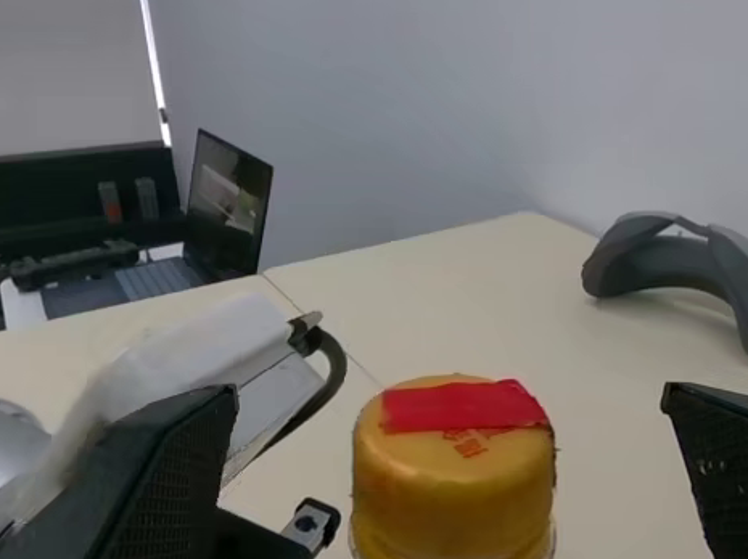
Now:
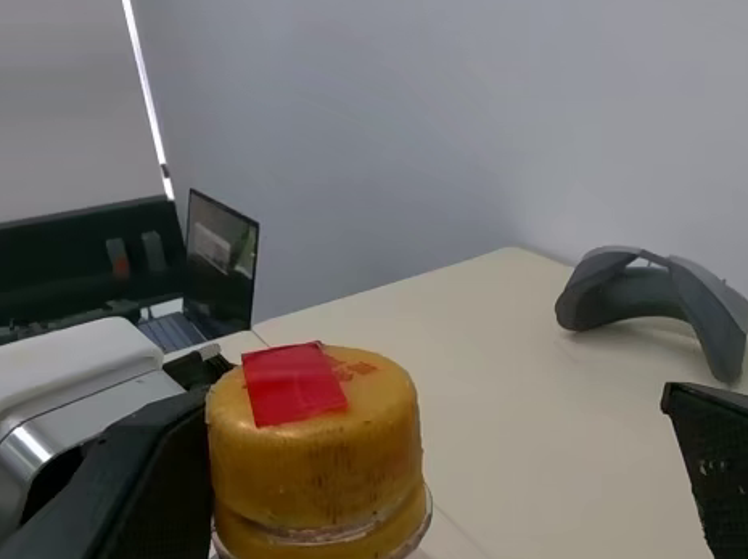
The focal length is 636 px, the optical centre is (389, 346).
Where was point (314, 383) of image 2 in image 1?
moved
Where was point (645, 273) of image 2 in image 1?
[677, 242]
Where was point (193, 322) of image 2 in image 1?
[193, 267]
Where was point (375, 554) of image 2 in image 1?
moved
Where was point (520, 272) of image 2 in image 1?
[539, 236]
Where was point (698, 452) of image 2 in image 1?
on the gripper
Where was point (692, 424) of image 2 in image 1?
on the gripper
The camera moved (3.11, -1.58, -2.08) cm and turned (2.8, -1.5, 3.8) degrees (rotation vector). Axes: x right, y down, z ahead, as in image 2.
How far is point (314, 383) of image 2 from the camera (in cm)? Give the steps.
Match in image 1: it moved, so can't triangulate
Depth ≈ 8.7 cm
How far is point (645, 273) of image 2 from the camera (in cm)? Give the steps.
Match in image 1: (677, 242)
Lens distortion: small
With the camera's turn undone = (677, 242) rotated by (-2.8, 1.5, -3.8) degrees = (688, 253)
Disparity in x = 688 - 645 = 43 px
Pixels from centre = 688 - 389 = 299 px
Depth = (focal length * move right - pixels from centre * move ahead) / disparity = (636 * 3.11 - 299 * (-2.08)) / 43 = (1977.96 - (-621.92)) / 43 = 2599.88 / 43 = 60.5 cm
